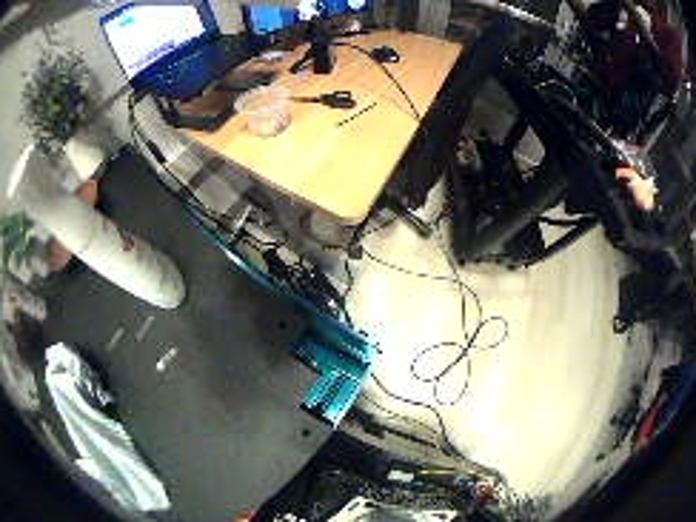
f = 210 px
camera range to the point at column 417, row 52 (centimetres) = 59
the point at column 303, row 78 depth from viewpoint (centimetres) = 49
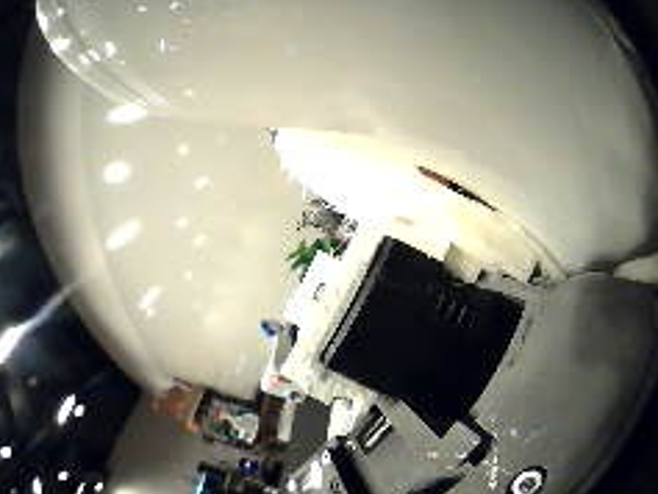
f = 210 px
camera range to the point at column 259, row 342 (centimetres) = 111
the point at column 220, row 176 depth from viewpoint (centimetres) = 61
